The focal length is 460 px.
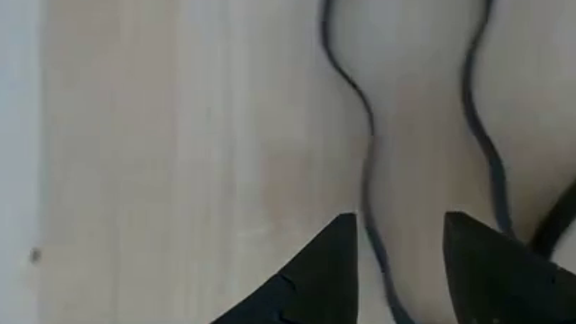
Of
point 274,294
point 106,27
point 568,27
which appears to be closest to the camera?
point 274,294

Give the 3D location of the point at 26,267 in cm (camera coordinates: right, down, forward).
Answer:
(-8.8, 3.6, 17.1)

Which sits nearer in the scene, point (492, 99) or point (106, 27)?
point (492, 99)

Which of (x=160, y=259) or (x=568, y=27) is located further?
(x=160, y=259)

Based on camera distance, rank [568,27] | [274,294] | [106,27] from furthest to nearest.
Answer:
1. [106,27]
2. [568,27]
3. [274,294]

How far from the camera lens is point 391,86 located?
0.143 meters

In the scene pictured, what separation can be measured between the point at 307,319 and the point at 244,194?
9.6cm

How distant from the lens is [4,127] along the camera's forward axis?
168 millimetres

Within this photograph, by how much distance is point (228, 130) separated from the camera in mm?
154

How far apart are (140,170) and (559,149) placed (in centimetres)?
13.6

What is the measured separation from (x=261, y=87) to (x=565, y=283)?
0.109 meters

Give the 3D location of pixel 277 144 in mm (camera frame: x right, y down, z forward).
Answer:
(-3, -6, 152)

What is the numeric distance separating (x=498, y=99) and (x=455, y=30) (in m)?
0.026

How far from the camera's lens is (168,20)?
155 millimetres

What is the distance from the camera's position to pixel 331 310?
0.066m

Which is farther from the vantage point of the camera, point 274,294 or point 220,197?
point 220,197

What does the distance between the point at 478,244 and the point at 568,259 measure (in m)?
0.080

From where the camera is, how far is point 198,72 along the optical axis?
155 mm

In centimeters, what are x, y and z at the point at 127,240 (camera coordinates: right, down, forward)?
(-5.3, 2.6, 16.4)

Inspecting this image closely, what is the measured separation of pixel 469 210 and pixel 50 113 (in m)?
0.142

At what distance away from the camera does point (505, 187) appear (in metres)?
0.139

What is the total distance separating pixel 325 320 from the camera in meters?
0.062

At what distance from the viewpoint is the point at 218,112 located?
0.155 meters
